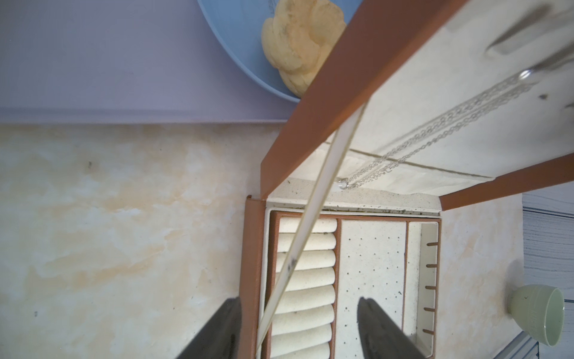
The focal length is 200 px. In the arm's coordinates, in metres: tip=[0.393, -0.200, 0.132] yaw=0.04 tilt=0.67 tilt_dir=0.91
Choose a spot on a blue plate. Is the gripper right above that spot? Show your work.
Blue plate: pixel (236, 18)
Spot straight below the gripper: (258, 266)
Error right in the picture ≈ -0.008 m
Error up in the picture ≈ 0.203 m
Picture right, in the arm's axes = (cos(yaw), sin(yaw)) = (cos(0.04), sin(0.04)) = (0.999, 0.040)
Picture up, in the arm's axes = (-sin(yaw), cos(yaw)) = (-0.040, 0.999)
Move = error right * picture right + error up * picture up = -0.008 * (0.999, 0.040) + 0.203 * (-0.040, 0.999) = (-0.016, 0.202) m
New position = tip + move = (0.393, -0.200) + (-0.016, 0.202) = (0.377, 0.002) m
Length of the move = sqrt((-0.016)^2 + 0.202^2) = 0.203 m
Lined up (within 0.02 m)? 0.203 >= 0.02, so no
